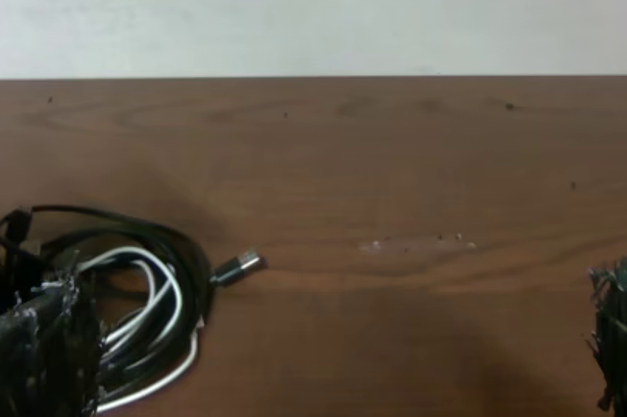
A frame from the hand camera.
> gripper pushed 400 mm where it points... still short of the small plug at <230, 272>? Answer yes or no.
No
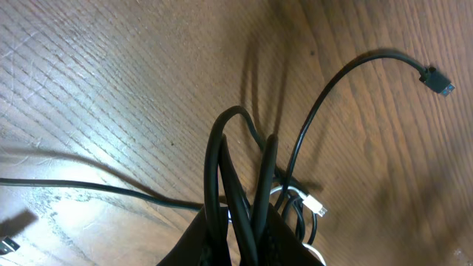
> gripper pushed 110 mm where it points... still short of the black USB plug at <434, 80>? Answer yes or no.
Yes
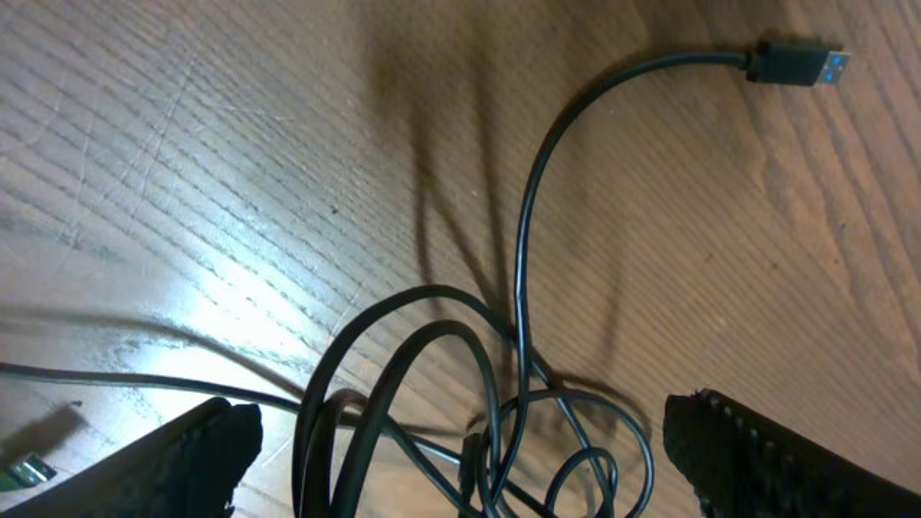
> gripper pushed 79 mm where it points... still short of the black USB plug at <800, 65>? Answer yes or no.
Yes
